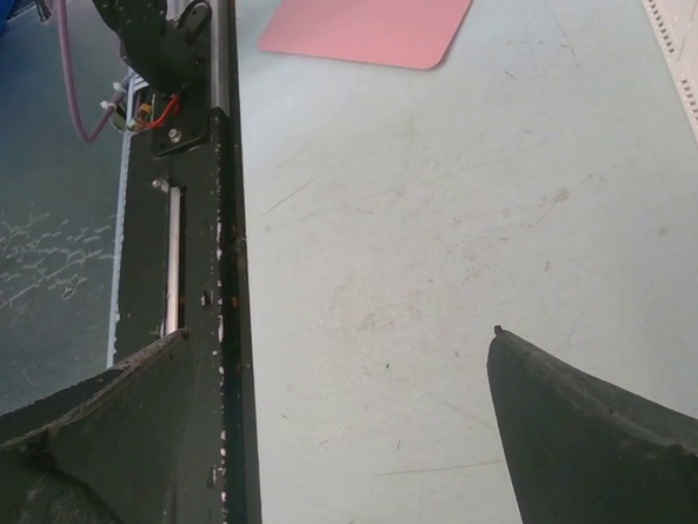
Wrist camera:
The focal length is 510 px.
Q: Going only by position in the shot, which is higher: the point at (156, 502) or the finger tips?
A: The finger tips are higher in the shot.
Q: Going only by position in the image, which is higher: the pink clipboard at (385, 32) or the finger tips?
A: In the image, the pink clipboard at (385, 32) appears higher than the finger tips.
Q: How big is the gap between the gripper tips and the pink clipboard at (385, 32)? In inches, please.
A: My estimate: 17.0 in.
